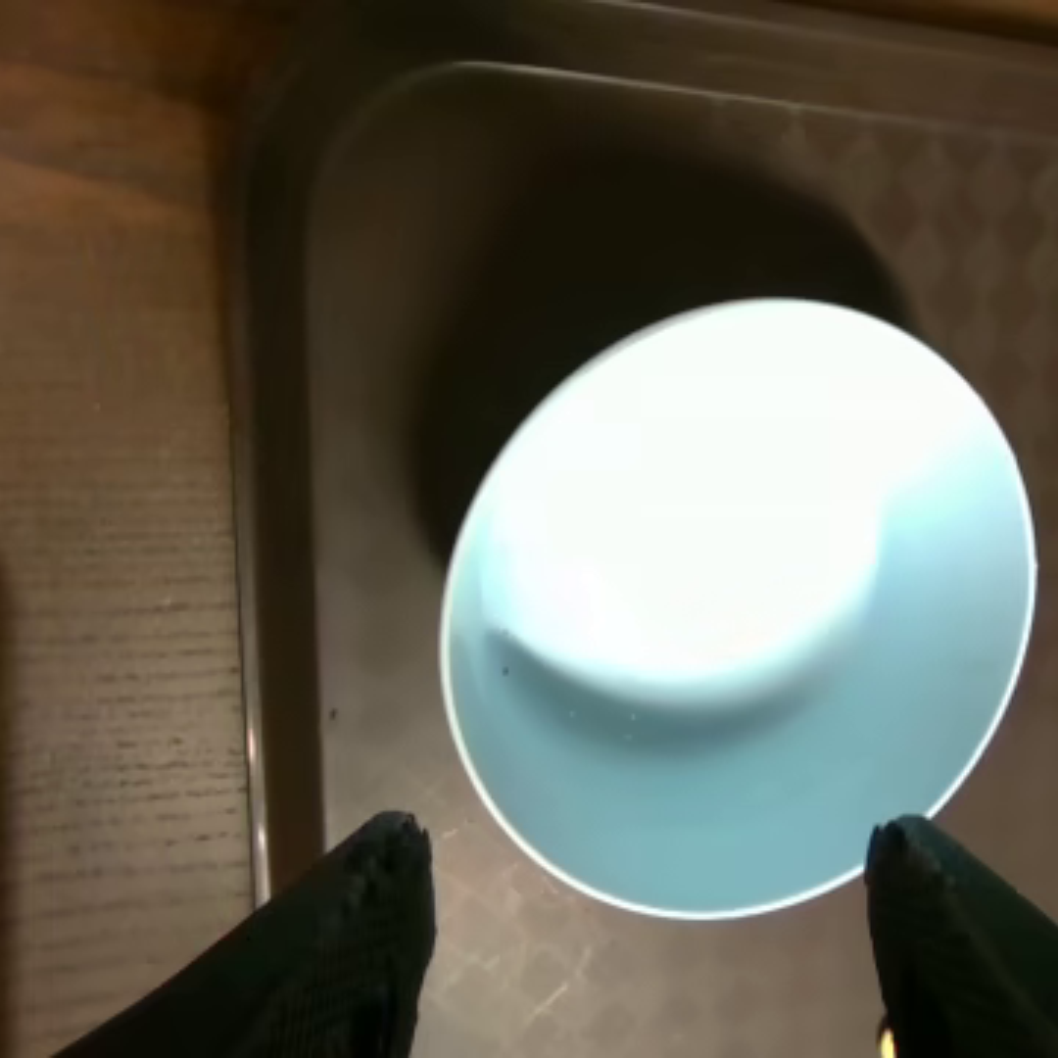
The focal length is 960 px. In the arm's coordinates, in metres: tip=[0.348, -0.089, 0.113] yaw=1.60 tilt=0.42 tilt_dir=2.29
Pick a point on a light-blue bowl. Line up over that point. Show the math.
Light-blue bowl: at (727, 601)
Going straight down, the gripper lands at: (481, 610)
Offset right in the image: about 0.061 m
Offset up in the image: about -0.008 m
Image right, in the arm's axes = (cos(yaw), sin(yaw)) = (cos(1.60), sin(1.60)) = (-0.029, 1.000)
Image up, in the arm's axes = (-sin(yaw), cos(yaw)) = (-1.000, -0.029)
Move = offset right * image right + offset up * image up = 0.061 * (-0.029, 1.000) + (-0.008) * (-1.000, -0.029) = (0.006, 0.061) m
Goal = tip + move = (0.348, -0.089) + (0.006, 0.061) = (0.354, -0.028) m
Distance to move = sqrt(0.006^2 + 0.061^2) = 0.061 m
Lined up before the move (within 0.02 m)? 0.061 >= 0.02, so no
